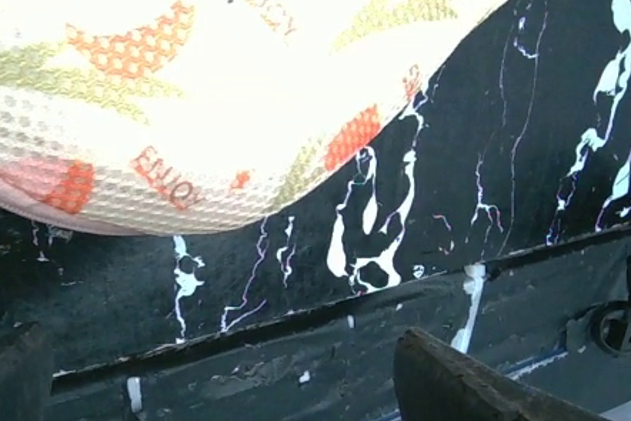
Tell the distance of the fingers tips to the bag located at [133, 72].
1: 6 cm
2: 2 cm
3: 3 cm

1

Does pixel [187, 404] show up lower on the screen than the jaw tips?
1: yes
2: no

1

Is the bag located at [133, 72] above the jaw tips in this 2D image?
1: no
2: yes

2

